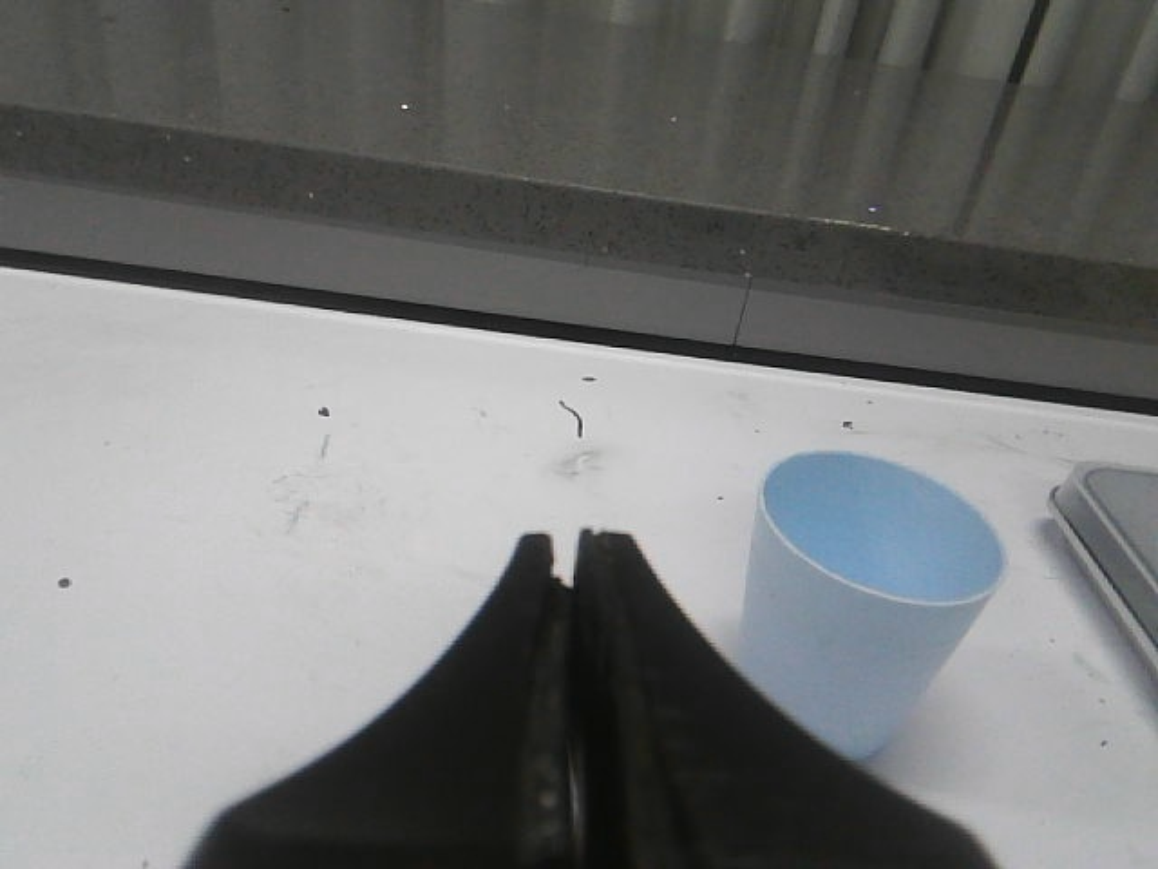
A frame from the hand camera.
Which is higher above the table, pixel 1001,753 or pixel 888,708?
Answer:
pixel 888,708
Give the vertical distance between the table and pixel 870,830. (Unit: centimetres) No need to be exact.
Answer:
around 20cm
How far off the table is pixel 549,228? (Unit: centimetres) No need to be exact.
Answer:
around 7cm
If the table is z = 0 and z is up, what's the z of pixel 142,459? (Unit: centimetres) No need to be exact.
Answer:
around 0cm
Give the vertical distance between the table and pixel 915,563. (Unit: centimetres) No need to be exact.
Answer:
around 5cm
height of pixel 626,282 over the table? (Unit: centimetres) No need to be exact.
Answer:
around 4cm
